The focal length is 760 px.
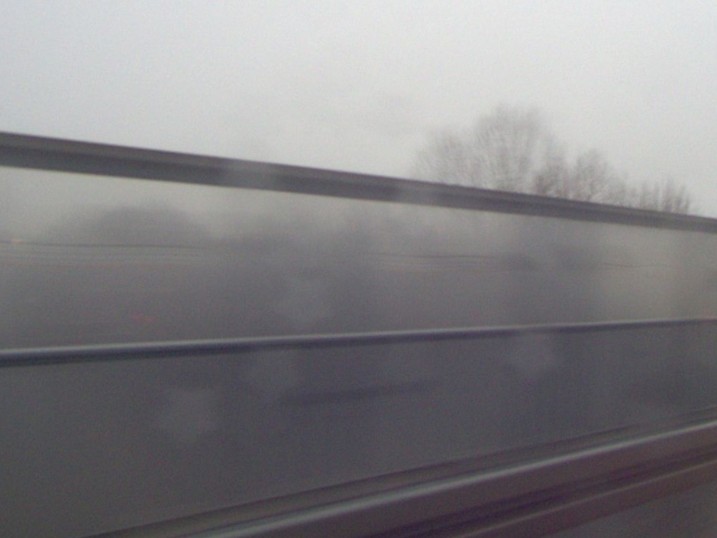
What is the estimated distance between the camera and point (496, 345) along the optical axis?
4.51 metres

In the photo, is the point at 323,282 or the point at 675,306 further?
the point at 675,306

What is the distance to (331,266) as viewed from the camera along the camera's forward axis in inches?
160

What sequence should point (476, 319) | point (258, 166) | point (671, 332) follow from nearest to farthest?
point (258, 166) → point (476, 319) → point (671, 332)

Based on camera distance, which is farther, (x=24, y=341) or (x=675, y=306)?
(x=675, y=306)

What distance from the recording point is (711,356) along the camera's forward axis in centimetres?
617

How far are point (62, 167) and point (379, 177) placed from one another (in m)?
1.65

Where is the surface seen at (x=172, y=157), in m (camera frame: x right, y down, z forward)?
(-0.83, -0.48, 3.52)

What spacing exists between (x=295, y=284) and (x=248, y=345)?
466mm

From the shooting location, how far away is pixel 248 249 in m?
3.79

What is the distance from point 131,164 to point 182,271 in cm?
51

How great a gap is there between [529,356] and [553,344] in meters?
0.40

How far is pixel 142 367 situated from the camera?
132 inches

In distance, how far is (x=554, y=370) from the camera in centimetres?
491

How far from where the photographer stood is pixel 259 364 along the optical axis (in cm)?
377

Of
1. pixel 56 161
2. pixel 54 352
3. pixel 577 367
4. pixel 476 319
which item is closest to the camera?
pixel 54 352

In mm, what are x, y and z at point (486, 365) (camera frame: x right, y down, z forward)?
(789, 573, 4599)

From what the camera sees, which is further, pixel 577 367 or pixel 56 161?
pixel 577 367

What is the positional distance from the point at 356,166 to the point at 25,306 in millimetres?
1761

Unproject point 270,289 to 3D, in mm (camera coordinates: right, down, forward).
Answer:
(-431, 98, 3867)

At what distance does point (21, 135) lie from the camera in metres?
3.22

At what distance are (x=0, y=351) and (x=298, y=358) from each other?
1352 mm

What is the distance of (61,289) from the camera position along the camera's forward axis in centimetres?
329
